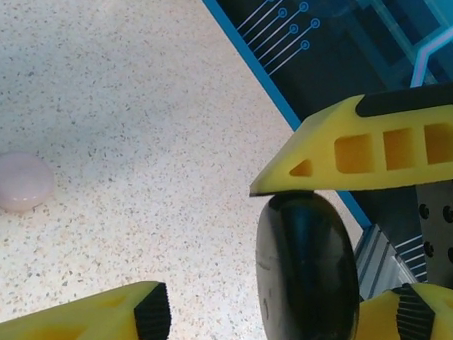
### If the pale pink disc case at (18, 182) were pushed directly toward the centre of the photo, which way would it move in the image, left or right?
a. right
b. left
a. right

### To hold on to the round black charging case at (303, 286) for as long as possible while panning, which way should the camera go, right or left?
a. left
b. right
b. right

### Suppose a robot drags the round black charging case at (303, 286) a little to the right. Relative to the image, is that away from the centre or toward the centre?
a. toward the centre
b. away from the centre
b. away from the centre

